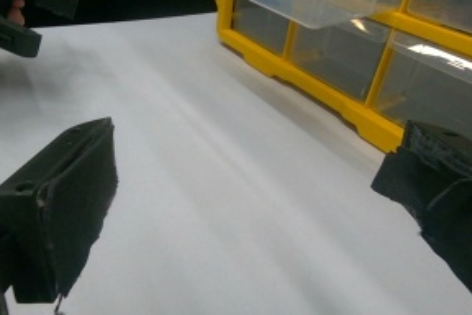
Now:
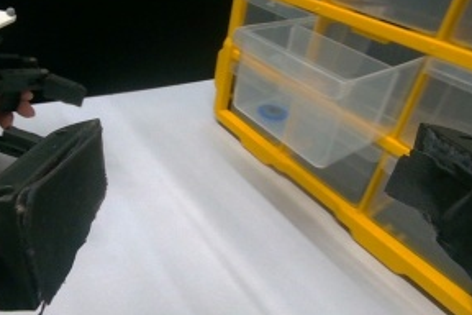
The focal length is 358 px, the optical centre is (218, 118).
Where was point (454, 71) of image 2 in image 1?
out of view
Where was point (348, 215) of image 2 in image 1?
[354, 112]
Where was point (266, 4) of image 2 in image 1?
out of view
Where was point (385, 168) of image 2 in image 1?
[394, 46]
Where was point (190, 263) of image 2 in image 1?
[183, 151]
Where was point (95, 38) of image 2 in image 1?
out of view
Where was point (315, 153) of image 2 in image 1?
[310, 13]
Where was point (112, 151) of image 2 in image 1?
[109, 65]
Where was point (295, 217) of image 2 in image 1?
[298, 118]
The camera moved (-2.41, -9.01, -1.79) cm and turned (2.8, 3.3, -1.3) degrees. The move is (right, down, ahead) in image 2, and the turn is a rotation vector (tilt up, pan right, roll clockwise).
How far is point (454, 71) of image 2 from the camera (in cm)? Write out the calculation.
Match in image 1: out of view, so can't triangulate
Estimated depth ≈ 27.7 cm
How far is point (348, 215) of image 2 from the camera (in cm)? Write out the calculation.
Match in image 1: (354, 112)
Lens distortion: small
Corrected for the turn = (354, 112) rotated by (-2.8, -3.3, 1.3) degrees = (331, 132)
Shift in y = 132 - 215 = -83 px
Pixels from centre = 132 - 118 = 14 px
Depth = (focal length * move down - pixels from centre * move ahead) / shift = (358 * (-9.01) - 14 * (-1.79)) / (-83) = (-3225.58 - (-25.06)) / (-83) = -3200.52 / (-83) = 38.6 cm
